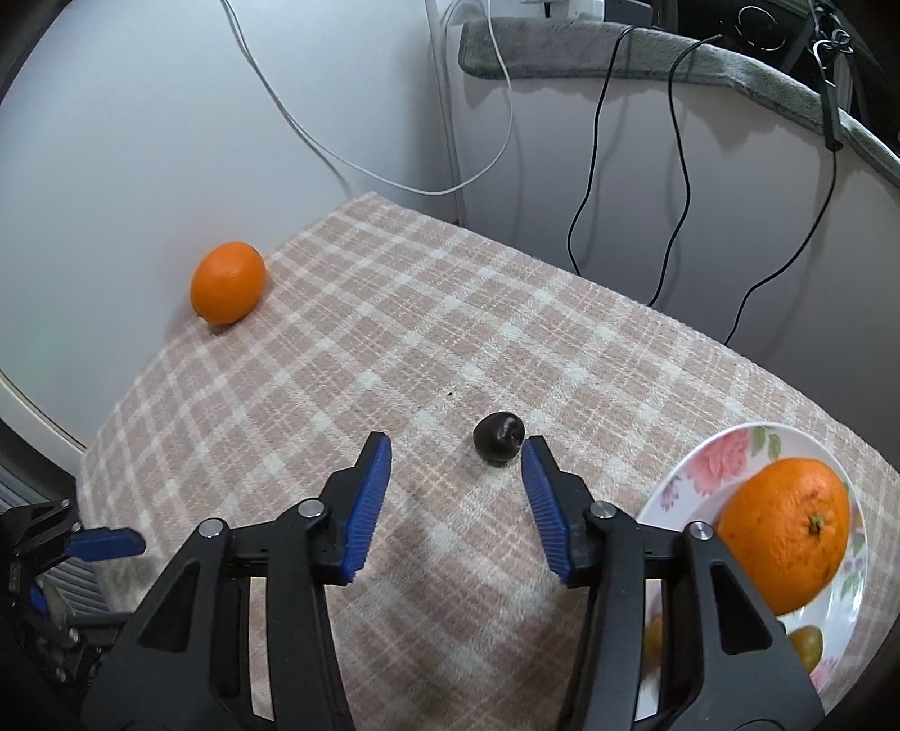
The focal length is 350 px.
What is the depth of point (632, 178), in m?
0.308
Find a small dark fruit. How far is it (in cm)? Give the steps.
Position in the image: (498, 437)
Edge pixels: (479, 455), (520, 419)
Size in the image = √((520 − 479)² + (455 − 419)²) = 55 px
Actual size ≈ 2.6 cm
Distance from the camera = focal length × actual size ÷ size in the image = 350 × 2.6 ÷ 55 = 16.5 cm
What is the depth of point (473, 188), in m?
0.475
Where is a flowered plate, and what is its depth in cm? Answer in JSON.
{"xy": [695, 491], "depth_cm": 11.4}
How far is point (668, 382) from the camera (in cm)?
17.5
